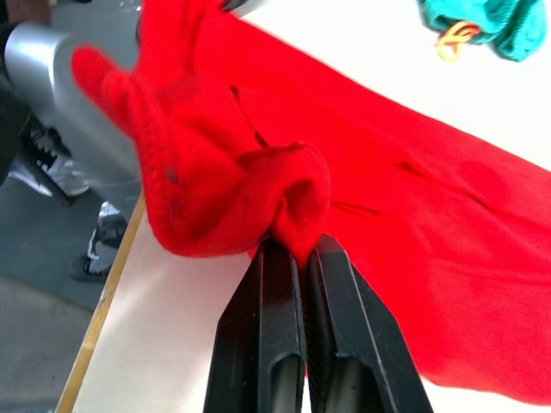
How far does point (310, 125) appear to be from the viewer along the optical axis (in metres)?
0.182

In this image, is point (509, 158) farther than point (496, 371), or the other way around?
point (509, 158)

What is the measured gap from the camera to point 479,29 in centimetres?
29.4

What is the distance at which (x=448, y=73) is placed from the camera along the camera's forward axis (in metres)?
0.266

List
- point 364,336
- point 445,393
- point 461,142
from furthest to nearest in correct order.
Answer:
point 461,142, point 445,393, point 364,336

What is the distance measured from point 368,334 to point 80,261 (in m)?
0.866

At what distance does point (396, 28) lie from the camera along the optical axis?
0.278 meters

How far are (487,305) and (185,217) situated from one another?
5.74 inches

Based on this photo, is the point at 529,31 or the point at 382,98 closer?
the point at 382,98

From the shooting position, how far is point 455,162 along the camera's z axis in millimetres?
197

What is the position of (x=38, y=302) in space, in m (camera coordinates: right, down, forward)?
(-0.162, 0.068, 0.230)

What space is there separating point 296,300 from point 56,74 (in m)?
0.328

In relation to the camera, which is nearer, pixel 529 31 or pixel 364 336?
pixel 364 336

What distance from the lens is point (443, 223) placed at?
17.3 centimetres

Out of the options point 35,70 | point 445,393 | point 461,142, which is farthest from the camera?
point 35,70

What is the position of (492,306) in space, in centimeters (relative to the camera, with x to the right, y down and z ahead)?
(10.2, 4.8, 15.5)

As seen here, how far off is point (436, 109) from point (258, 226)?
0.726ft

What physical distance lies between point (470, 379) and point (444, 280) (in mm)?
42

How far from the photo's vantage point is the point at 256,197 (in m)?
0.075

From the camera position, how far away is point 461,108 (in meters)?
0.249

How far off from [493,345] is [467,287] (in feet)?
0.085

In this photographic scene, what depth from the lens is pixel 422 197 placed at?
0.584 feet

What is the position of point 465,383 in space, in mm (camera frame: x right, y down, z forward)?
(81, 76, 140)
